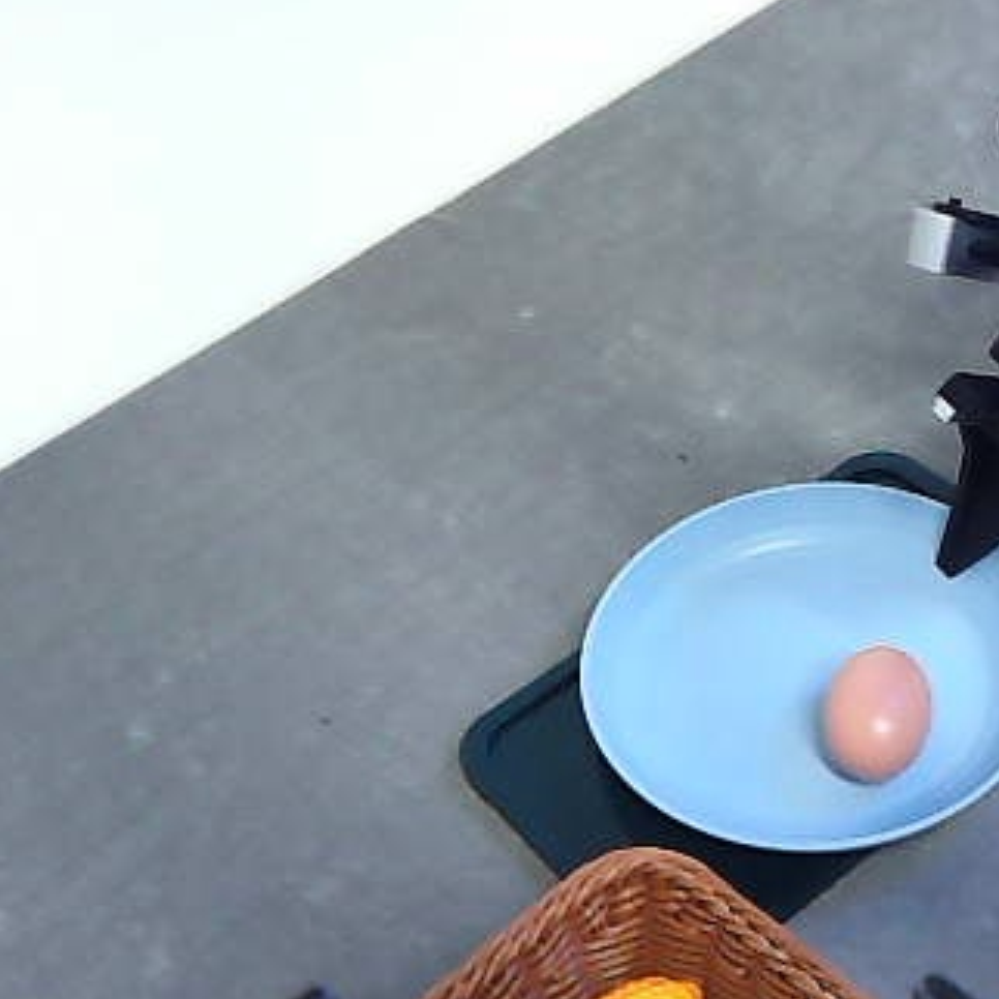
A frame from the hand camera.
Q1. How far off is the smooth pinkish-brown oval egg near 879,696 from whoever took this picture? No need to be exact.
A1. 59 cm

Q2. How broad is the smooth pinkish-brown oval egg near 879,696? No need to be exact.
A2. 4 cm

